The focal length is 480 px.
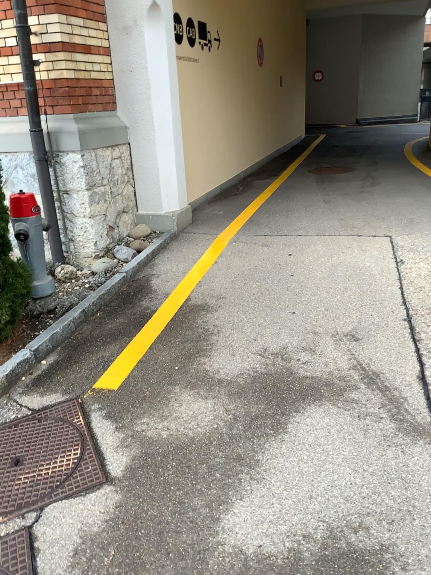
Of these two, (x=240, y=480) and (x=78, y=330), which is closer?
(x=240, y=480)

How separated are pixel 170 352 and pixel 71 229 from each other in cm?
200

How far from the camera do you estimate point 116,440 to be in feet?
7.51

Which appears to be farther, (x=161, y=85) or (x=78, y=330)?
(x=161, y=85)

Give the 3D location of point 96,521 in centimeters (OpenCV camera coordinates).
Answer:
(-46, 94, 187)

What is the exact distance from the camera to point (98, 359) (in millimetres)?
2986

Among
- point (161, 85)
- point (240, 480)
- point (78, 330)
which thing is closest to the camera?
point (240, 480)

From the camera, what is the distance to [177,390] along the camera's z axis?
103 inches

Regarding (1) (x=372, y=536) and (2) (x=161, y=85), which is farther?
(2) (x=161, y=85)

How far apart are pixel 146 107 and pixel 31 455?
3.59m

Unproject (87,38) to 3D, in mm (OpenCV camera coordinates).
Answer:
(-1139, -2179, 4273)

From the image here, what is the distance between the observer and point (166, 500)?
76.1 inches

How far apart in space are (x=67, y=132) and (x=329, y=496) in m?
3.65

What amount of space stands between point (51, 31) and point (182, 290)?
96.5 inches

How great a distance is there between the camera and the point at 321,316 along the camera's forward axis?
10.7ft

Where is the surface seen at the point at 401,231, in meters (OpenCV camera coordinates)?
(1.86, -0.49, 4.72)

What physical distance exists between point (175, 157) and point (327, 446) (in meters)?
3.62

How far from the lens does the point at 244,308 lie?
3482 millimetres

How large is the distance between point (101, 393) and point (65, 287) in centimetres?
154

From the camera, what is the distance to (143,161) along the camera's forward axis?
4.97 m

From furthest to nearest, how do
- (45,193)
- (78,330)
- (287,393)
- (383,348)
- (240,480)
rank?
(45,193) > (78,330) > (383,348) > (287,393) > (240,480)

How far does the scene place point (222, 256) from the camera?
4.47 metres

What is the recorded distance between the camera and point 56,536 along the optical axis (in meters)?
1.82
